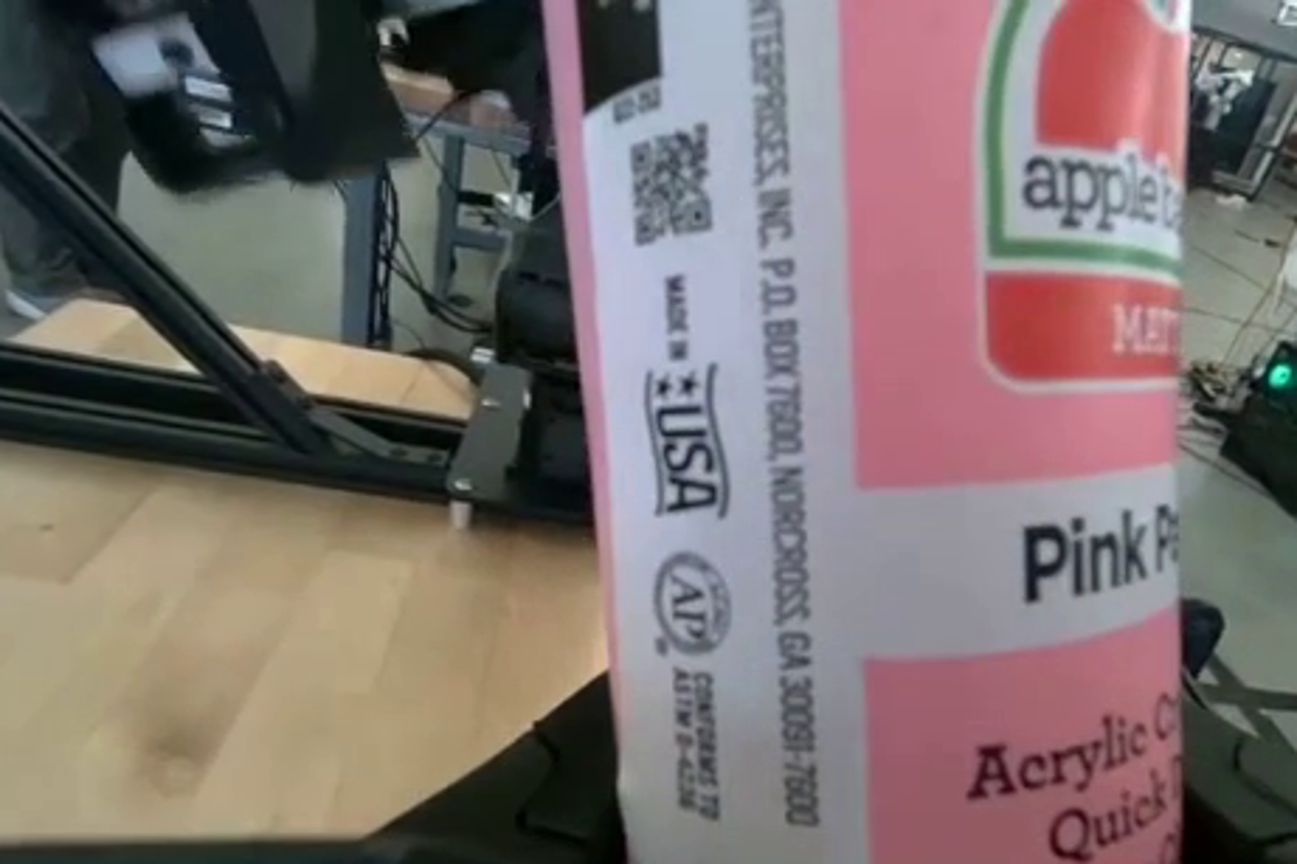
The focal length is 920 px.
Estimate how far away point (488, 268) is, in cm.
288.9
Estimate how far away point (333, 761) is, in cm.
36.6
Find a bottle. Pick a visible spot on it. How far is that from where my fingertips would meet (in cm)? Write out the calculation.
Where the fingertips would meet: at (869, 655), depth ≈ 10.9 cm
Bottle: at (876, 173), depth ≈ 5.2 cm
Forward = object depth - fingertip depth = 5.2 - 10.9 = -5.7 cm
Right of the fingertips ≈ -0.5 cm
Down from the fingertips ≈ -3.7 cm
Straight-line distance = sqrt(forward^2 + right^2 + down^2) = sqrt((-5.7)^2 + (-0.5)^2 + (-3.7)^2) = 6.8 cm
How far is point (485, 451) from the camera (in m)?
0.55
